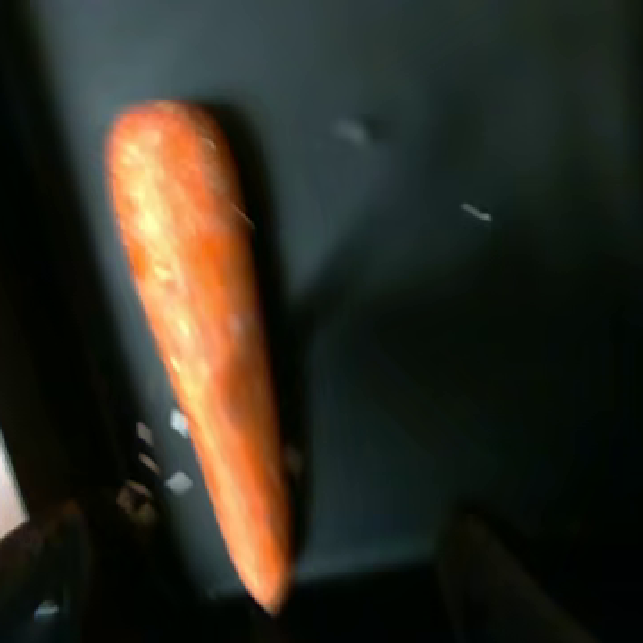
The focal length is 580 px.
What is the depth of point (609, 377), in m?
0.16
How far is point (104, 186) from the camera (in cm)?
14.8
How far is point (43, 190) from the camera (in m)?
0.15
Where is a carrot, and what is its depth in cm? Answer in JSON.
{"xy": [184, 225], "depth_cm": 13.5}
